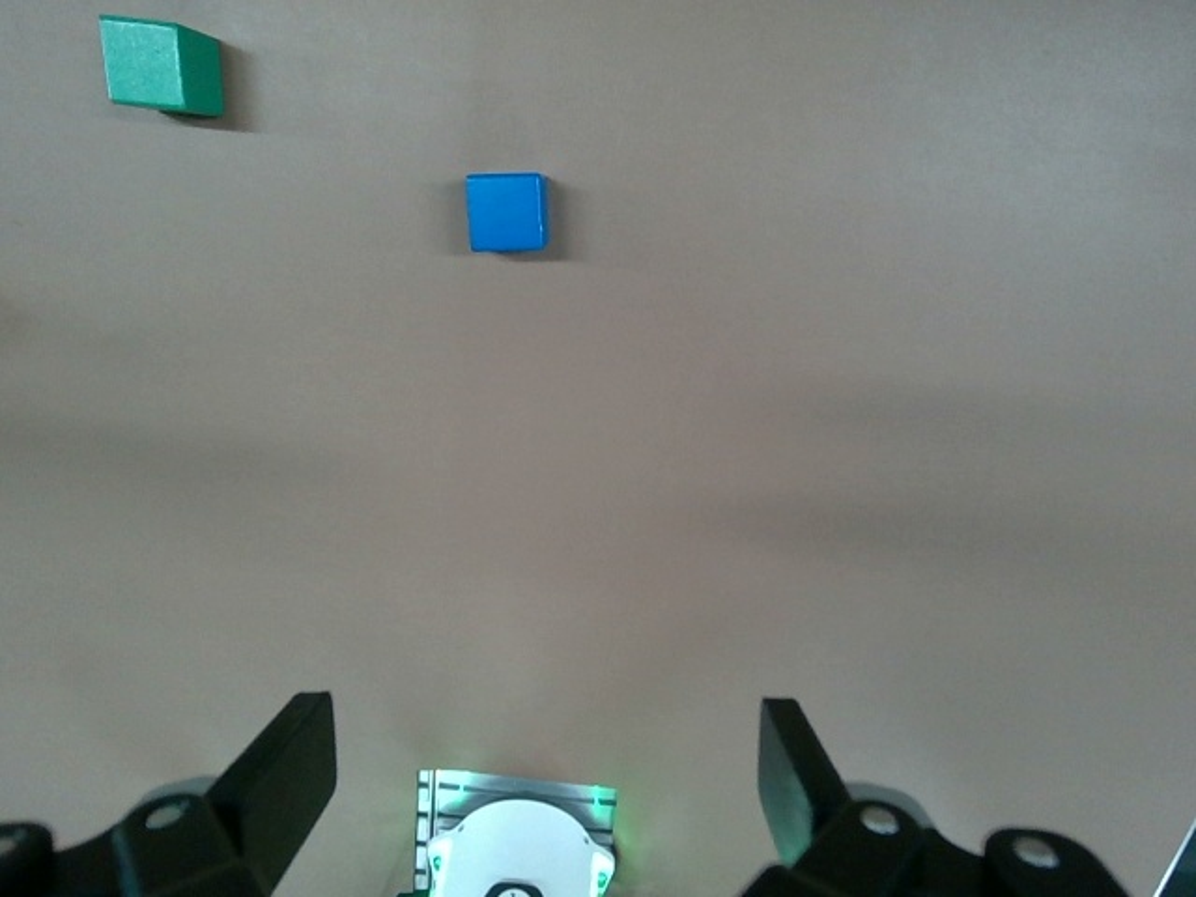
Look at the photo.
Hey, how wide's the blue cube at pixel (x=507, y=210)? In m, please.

Best guess: 0.06 meters.

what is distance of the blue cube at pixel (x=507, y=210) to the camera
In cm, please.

48 centimeters or so.

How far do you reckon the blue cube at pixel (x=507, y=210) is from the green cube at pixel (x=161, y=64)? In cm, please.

23 centimeters or so.

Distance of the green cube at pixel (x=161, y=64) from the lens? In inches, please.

About 18 inches.

